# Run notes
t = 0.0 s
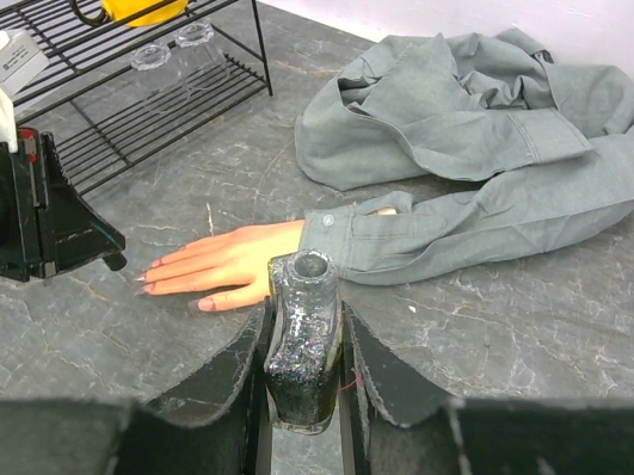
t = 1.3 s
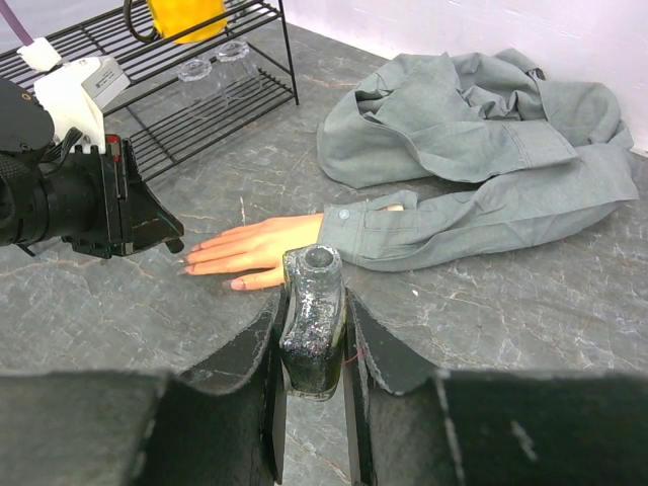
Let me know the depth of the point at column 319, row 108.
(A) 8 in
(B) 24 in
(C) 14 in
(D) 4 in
B

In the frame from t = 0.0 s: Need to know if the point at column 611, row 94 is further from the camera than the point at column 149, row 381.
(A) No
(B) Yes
B

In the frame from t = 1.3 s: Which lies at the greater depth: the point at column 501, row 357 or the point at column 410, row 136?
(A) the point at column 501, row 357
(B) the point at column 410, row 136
B

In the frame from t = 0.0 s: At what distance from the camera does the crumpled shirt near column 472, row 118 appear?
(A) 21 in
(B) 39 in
A

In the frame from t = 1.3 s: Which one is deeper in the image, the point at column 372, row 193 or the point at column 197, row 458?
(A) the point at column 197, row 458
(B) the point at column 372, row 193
B

